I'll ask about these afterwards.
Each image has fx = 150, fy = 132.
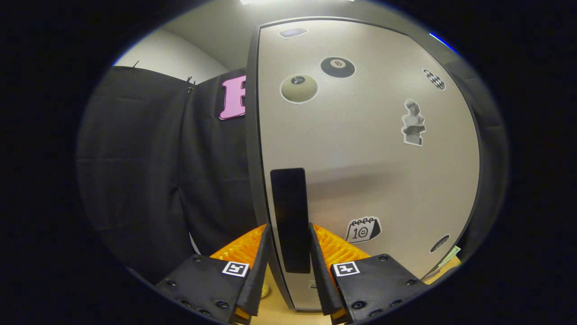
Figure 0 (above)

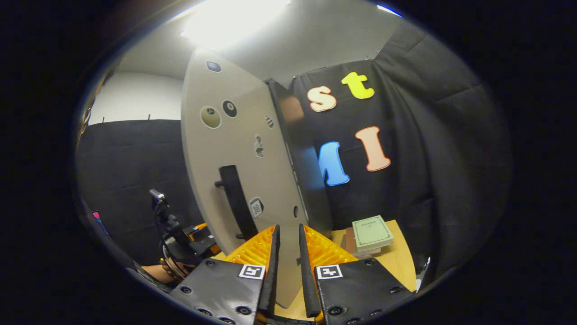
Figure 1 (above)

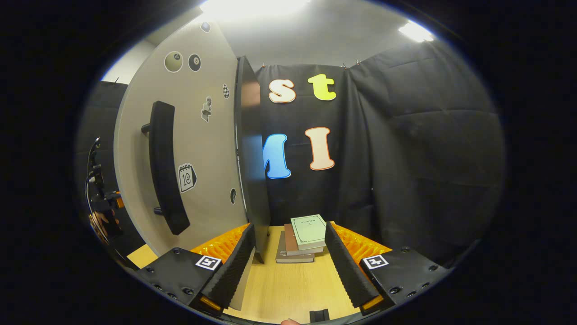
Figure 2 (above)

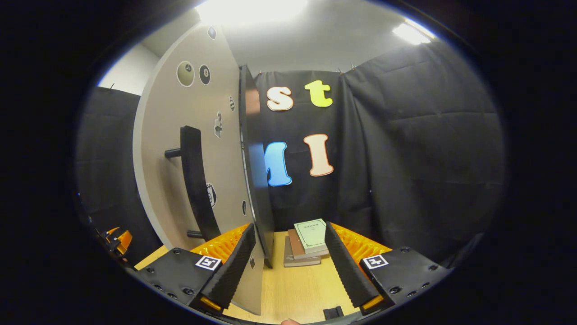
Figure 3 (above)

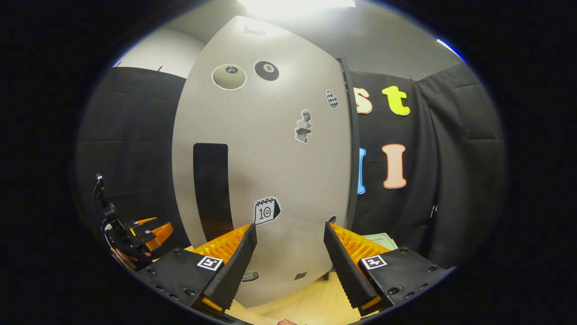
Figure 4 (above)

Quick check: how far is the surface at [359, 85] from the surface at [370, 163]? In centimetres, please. 14.6
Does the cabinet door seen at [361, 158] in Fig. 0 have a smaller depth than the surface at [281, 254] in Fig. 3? Yes.
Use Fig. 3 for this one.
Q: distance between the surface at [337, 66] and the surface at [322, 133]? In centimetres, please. 18.0
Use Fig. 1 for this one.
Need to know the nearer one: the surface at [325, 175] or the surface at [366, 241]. surface at [366, 241]
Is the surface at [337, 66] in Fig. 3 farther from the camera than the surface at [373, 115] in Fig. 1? Yes.
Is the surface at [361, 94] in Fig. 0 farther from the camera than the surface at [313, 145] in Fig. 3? No.
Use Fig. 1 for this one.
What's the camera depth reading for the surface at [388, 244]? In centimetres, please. 9.8
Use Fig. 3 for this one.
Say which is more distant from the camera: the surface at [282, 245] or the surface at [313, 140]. surface at [313, 140]
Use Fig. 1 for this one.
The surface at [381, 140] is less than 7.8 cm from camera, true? No.
